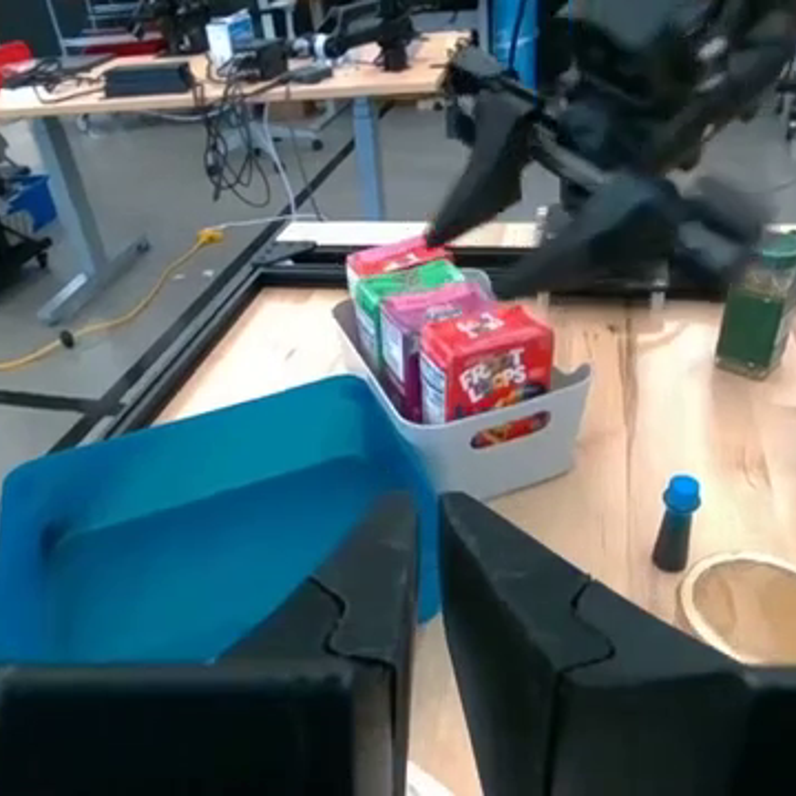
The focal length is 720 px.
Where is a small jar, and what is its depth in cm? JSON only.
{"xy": [761, 299], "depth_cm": 53.9}
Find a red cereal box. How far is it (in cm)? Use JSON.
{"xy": [485, 350], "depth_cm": 43.1}
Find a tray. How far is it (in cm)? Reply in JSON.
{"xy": [171, 522], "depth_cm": 51.9}
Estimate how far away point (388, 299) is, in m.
0.49
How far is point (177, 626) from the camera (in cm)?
44.0
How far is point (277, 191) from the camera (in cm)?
361.1
